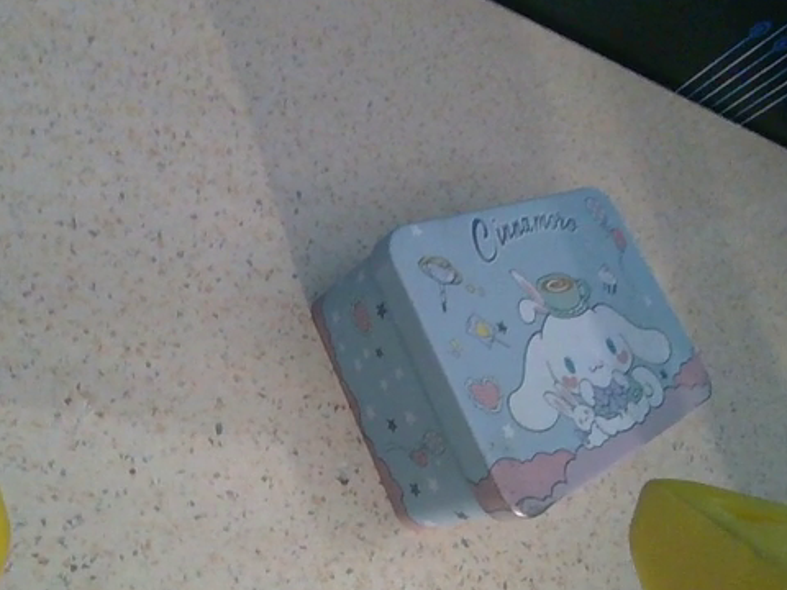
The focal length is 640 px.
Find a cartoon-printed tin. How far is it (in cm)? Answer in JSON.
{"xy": [510, 349], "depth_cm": 27.5}
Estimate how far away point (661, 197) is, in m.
0.550
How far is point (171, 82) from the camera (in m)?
0.352
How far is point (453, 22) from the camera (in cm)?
51.6
